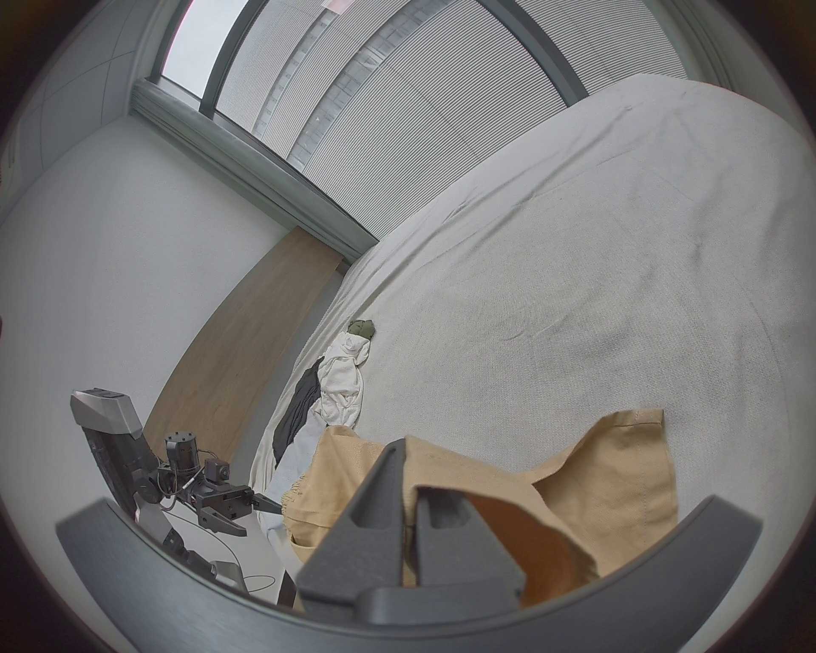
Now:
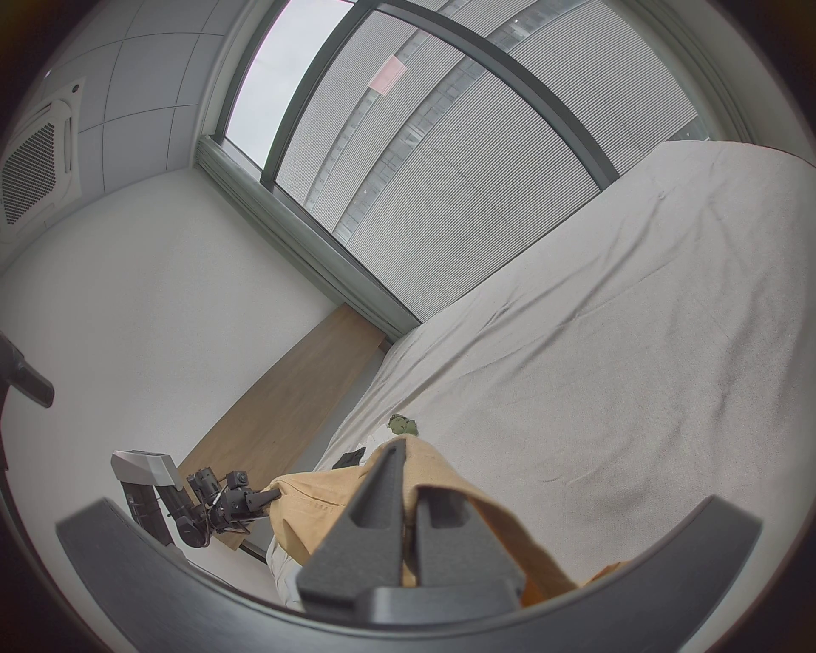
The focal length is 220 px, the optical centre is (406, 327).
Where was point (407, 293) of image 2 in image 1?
[363, 210]
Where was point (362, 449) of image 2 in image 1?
[321, 358]
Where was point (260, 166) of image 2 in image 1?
[199, 96]
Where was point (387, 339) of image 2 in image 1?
[345, 260]
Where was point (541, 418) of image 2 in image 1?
[499, 283]
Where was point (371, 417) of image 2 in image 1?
[330, 331]
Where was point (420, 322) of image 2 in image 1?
[377, 239]
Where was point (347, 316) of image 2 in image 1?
[301, 239]
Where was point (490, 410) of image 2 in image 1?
[446, 289]
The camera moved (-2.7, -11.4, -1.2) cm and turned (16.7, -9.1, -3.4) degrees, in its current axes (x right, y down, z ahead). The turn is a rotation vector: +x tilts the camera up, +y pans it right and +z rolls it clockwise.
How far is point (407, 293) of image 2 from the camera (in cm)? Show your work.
Same point in image 1: (363, 210)
Lens distortion: too large to triangulate
Estimated depth ~ 150.1 cm
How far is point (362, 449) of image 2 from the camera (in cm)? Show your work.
Same point in image 1: (321, 358)
Lens distortion: too large to triangulate
Estimated depth ~ 62.3 cm
